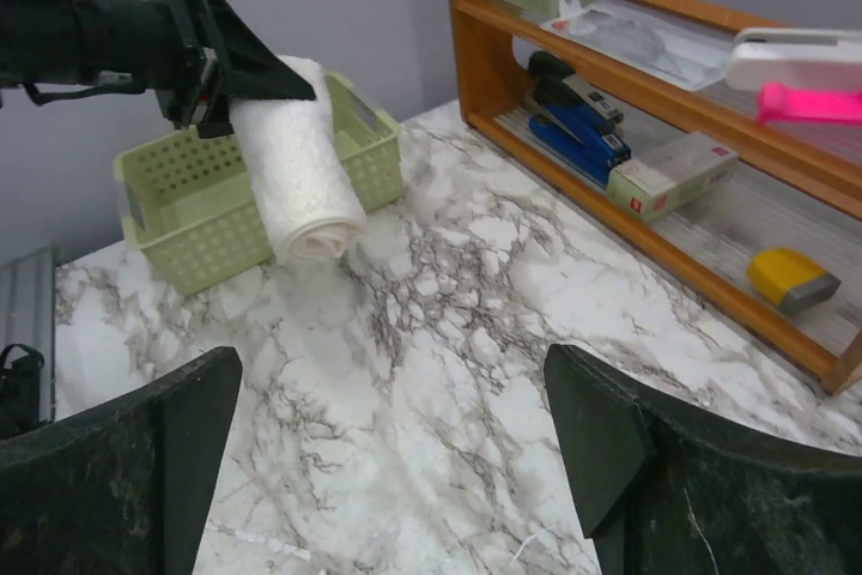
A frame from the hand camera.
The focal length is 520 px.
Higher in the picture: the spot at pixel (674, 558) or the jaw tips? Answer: the jaw tips
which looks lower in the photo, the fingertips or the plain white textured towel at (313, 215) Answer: the fingertips
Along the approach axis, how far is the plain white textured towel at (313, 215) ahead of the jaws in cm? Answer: 18.7
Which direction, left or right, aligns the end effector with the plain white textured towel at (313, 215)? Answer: left
